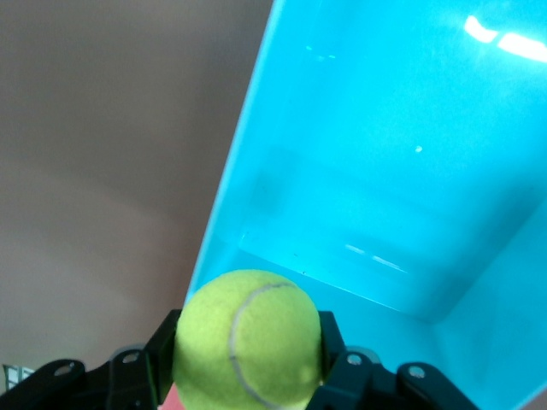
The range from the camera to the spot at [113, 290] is 0.386 metres.
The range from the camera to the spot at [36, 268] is 0.388 metres.
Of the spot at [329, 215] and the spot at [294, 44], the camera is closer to the spot at [294, 44].
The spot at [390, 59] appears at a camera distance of 0.240 metres.
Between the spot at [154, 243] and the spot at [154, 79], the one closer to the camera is the spot at [154, 79].
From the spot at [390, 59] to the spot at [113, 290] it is 0.374 metres.
